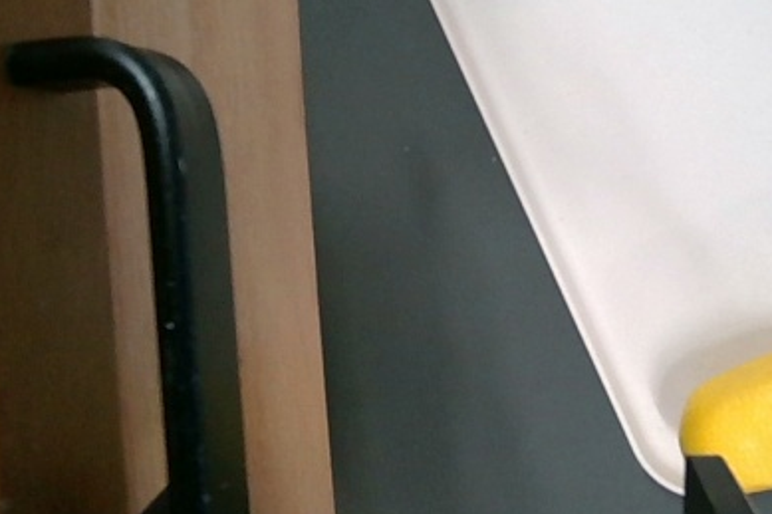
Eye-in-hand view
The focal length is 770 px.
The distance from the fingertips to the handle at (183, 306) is 3 inches.
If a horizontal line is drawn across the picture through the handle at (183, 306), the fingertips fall below it.
